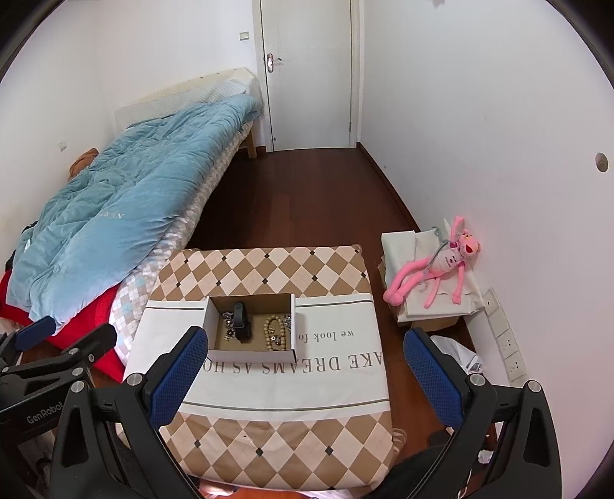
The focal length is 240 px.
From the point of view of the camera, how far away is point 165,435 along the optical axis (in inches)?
12.11

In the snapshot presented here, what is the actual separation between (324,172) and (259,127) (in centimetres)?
85.7

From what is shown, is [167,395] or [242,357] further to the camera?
[242,357]

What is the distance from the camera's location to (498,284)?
61.7cm

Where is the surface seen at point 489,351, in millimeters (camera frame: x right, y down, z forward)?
(692, 340, 636)

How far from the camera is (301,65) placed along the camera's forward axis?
5.227 ft

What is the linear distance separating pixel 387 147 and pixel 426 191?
0.647m

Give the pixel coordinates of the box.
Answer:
(251, 351)

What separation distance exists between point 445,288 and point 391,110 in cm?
123.2

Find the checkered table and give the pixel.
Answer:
[269,269]

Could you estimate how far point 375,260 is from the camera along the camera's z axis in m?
1.201

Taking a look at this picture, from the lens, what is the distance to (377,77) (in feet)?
4.453

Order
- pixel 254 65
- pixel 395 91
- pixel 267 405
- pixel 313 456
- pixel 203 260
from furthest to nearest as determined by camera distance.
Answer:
pixel 254 65 → pixel 395 91 → pixel 203 260 → pixel 267 405 → pixel 313 456

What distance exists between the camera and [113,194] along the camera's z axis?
2.681 feet

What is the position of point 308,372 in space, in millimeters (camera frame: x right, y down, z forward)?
(7, 212, 414)

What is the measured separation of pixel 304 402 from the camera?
374 mm

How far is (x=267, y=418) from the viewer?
1.158 feet

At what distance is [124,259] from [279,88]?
2.029 meters

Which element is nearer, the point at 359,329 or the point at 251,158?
the point at 359,329
